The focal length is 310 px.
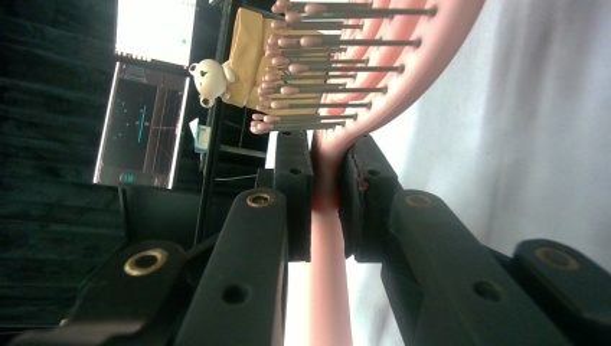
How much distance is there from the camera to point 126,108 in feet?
4.98

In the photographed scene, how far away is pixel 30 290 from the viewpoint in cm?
183.1

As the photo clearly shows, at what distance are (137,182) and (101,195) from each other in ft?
1.62

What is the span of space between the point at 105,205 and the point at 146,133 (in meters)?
0.64

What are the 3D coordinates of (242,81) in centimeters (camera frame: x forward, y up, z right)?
(23.6, 6.9, -4.7)

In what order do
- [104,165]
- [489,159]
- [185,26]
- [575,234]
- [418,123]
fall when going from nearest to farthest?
[575,234]
[489,159]
[418,123]
[104,165]
[185,26]

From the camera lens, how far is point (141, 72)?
1.53 metres

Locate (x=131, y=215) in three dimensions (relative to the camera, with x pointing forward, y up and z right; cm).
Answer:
(164.7, -22.7, -91.7)

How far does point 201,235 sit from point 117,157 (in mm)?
714

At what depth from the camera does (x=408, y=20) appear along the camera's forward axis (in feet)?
0.24

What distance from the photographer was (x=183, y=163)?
1638mm

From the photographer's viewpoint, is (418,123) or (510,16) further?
(418,123)

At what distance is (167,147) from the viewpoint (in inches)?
61.41

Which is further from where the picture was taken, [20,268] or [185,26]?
[20,268]

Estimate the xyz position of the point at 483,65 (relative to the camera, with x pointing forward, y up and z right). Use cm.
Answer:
(10.9, 3.8, 6.3)

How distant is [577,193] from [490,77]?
0.157 feet

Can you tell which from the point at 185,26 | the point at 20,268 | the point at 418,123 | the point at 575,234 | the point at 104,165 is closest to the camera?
the point at 575,234

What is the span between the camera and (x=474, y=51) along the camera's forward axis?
114 millimetres

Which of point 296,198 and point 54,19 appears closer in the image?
point 296,198

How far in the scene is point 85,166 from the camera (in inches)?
70.86

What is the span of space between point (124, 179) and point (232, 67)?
1536 millimetres

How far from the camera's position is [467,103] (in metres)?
0.11

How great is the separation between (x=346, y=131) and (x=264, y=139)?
5.524ft
